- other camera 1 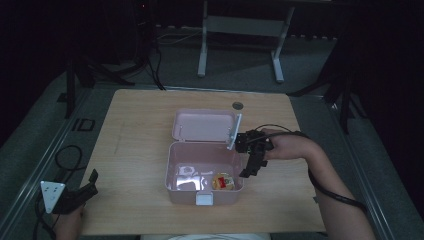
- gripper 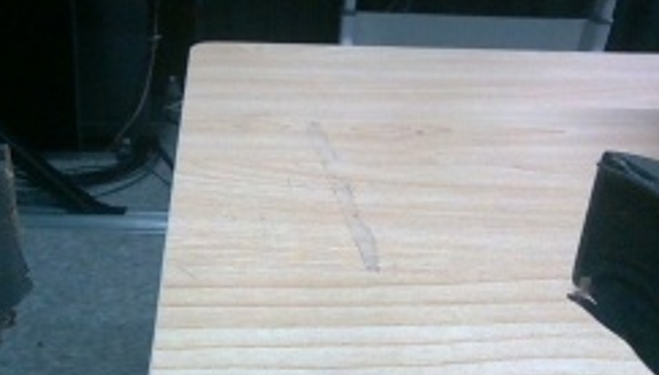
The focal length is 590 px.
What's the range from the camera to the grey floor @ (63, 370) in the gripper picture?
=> 73.2 cm
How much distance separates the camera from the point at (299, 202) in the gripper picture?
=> 26.8 cm
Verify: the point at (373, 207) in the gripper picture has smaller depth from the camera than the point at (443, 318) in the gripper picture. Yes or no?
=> no
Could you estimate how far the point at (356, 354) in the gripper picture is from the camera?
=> 19.4 cm
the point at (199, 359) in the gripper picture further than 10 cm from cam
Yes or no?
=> yes
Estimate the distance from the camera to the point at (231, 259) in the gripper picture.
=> 22.8 cm
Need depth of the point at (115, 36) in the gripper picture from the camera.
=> 121.3 cm
